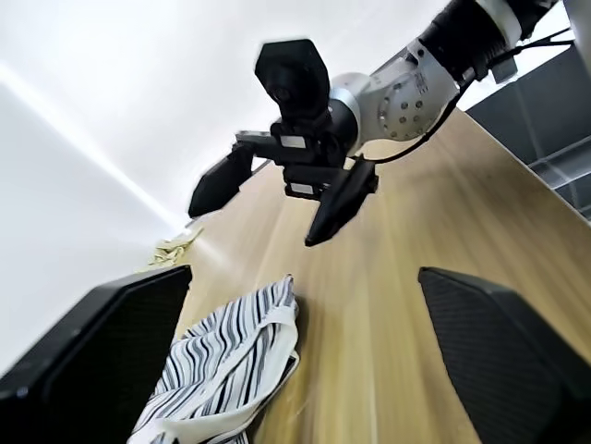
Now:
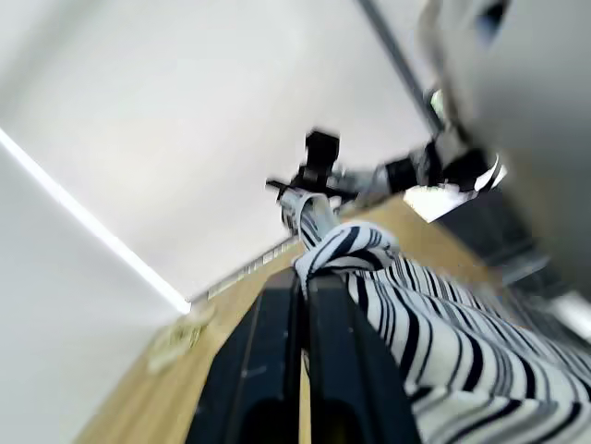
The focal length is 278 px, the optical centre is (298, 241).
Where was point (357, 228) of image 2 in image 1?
moved
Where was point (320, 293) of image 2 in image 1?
on the gripper
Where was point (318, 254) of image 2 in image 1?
moved
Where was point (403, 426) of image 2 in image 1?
on the gripper
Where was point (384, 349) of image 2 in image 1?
on the gripper
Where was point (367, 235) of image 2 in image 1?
moved
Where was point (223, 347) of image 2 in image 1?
on the gripper
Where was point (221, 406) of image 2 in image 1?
on the gripper
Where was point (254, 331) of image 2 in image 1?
on the gripper
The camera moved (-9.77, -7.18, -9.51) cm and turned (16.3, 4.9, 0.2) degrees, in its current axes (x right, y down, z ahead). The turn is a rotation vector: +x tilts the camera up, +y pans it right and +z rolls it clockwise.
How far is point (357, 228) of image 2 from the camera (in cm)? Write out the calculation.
Same point in image 1: it moved, so can't triangulate
Depth ≈ 9.7 cm
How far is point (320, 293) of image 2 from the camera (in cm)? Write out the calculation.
Same point in image 1: it moves with the camera, so can't triangulate
Depth ≈ 7.5 cm
